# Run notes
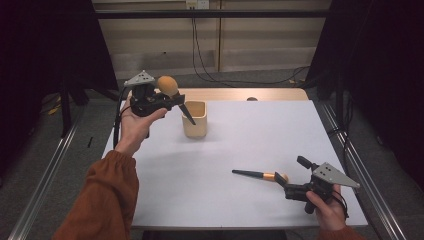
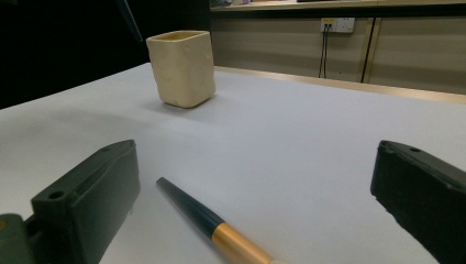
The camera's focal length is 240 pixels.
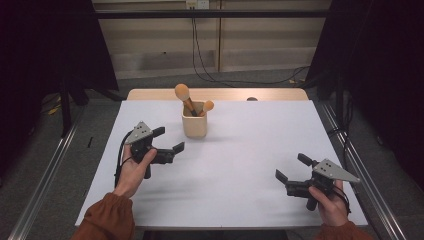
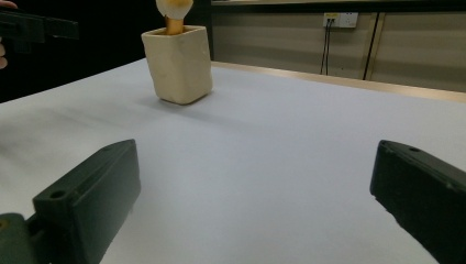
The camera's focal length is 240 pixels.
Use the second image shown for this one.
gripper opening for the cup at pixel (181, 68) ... 0.097 meters.
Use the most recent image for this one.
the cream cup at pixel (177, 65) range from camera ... 0.348 meters.
